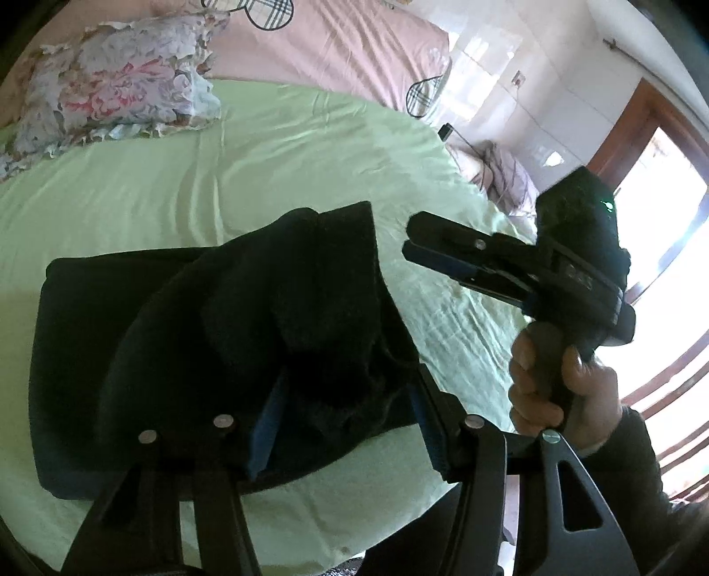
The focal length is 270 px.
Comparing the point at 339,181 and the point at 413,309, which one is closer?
the point at 413,309

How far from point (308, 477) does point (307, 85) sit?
68.8 cm

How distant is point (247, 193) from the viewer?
283mm

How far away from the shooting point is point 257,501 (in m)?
0.130

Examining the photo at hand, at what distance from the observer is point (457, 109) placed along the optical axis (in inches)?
36.11

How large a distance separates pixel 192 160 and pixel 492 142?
61.80 inches

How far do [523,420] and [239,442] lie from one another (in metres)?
0.163

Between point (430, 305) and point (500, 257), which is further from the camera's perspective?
point (430, 305)

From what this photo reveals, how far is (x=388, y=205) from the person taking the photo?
365 millimetres

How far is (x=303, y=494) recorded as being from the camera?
14.2 cm

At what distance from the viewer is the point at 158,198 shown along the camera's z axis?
0.239 metres

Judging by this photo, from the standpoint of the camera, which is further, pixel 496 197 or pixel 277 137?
pixel 496 197

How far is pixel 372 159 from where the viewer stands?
0.438 meters

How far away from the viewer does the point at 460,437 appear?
0.070m

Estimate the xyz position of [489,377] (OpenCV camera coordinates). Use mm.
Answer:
(143, 81, 245)

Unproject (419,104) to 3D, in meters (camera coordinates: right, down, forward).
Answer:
(0.214, -0.587, 0.658)

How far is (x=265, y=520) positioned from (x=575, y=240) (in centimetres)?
26.6

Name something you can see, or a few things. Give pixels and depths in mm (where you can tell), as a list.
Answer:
- dark pants (212, 336)
- window (665, 221)
- floral ruffled pillow (115, 89)
- pink cover (336, 44)
- green bedsheet (265, 168): 319 mm
